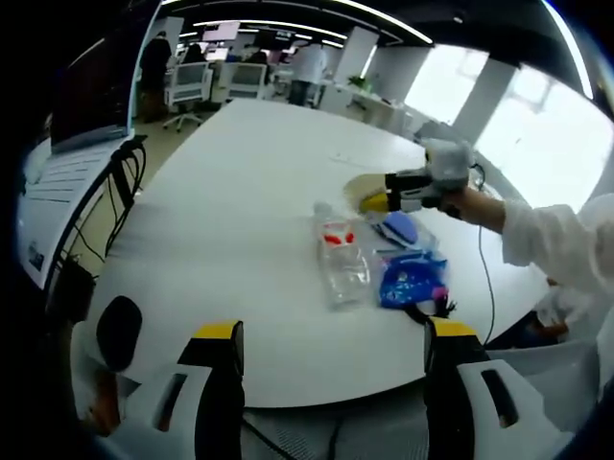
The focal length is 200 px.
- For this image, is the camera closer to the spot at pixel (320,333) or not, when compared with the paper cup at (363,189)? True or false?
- True.
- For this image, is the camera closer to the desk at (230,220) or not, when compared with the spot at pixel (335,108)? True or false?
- True.
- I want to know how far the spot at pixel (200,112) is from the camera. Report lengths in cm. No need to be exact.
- 216 cm.
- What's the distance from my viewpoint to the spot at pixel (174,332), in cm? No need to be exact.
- 18 cm.
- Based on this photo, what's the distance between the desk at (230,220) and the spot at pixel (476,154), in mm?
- 3000 mm.
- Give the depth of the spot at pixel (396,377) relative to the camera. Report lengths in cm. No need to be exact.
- 22 cm.
